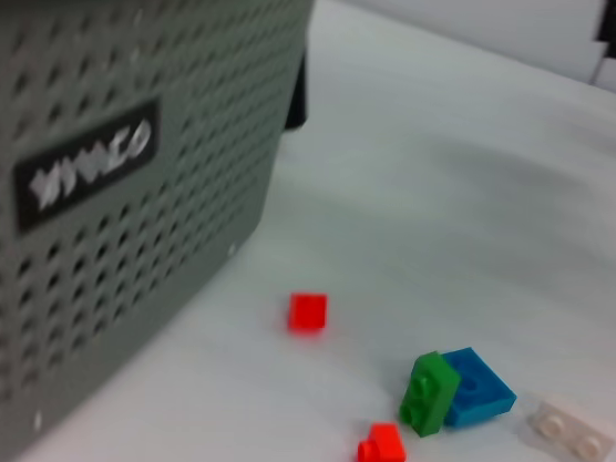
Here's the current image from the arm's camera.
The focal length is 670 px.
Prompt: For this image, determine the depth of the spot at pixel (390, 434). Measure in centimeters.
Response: About 24.9 cm

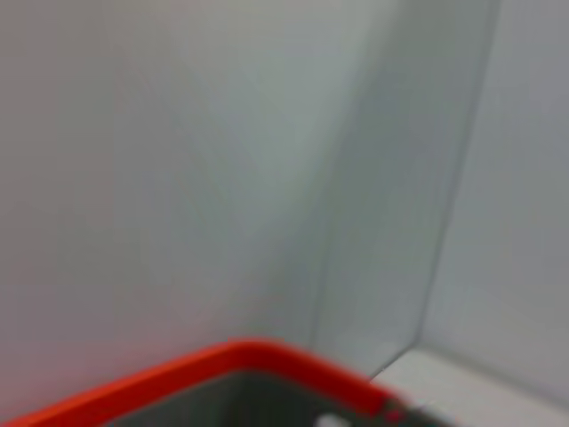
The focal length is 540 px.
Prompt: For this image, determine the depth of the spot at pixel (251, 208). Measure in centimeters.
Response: About 44.4 cm

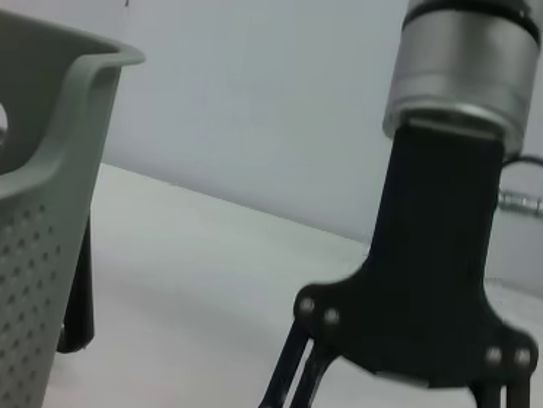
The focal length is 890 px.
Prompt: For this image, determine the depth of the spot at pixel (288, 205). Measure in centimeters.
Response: About 91.2 cm

